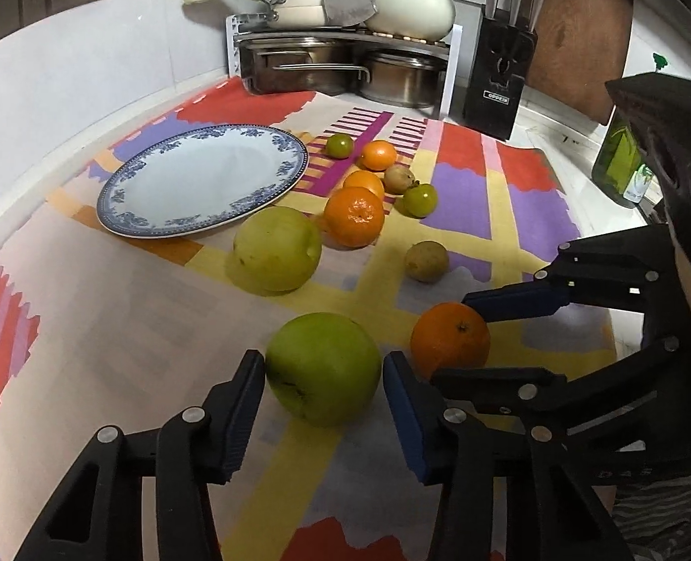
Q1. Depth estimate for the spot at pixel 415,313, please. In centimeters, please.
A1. Around 17.9 centimeters.

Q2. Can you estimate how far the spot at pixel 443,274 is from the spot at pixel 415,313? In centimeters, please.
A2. Around 3.3 centimeters.

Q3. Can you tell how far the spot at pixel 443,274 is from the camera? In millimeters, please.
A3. Around 188 millimeters.

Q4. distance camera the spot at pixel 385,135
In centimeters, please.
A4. Around 35.9 centimeters.

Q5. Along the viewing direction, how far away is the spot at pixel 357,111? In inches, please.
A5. Around 16.7 inches.

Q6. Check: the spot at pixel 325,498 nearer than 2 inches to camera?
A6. No.

